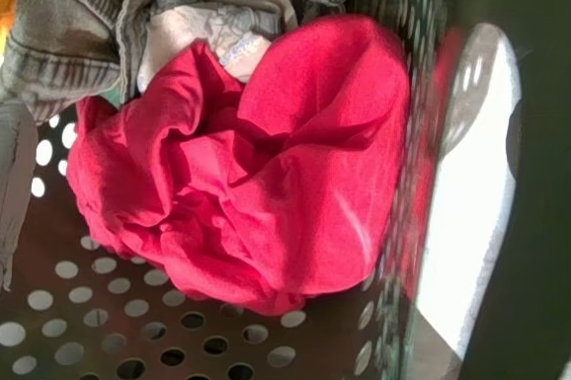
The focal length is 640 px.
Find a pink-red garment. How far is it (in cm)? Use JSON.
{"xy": [232, 177], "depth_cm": 33.0}
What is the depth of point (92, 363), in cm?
34.2
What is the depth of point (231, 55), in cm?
35.3
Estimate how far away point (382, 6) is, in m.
0.35
